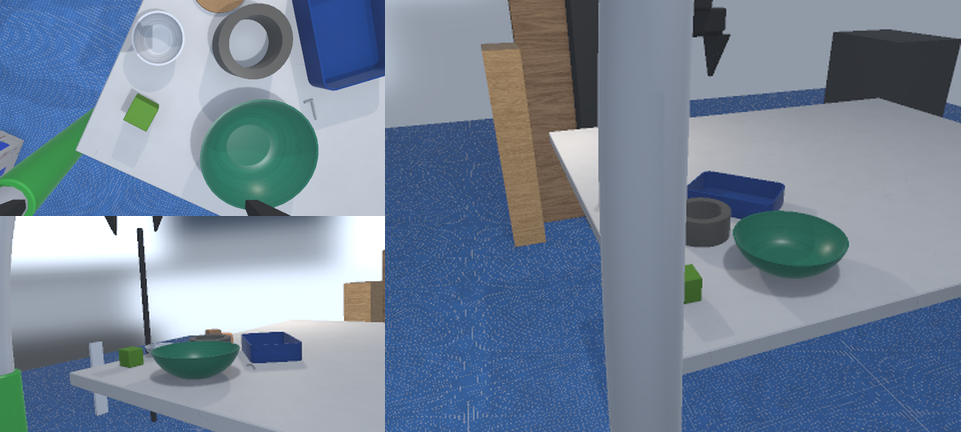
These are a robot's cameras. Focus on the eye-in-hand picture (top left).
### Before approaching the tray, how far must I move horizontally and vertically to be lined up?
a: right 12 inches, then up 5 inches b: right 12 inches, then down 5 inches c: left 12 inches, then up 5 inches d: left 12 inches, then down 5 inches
a

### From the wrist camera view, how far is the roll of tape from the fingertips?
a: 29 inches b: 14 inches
b

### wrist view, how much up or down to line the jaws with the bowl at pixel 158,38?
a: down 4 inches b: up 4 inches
b

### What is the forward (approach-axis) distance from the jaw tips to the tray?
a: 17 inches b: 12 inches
b

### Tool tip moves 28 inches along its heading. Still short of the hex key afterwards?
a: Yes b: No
b

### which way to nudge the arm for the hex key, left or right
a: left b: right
b

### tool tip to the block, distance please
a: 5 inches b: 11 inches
b

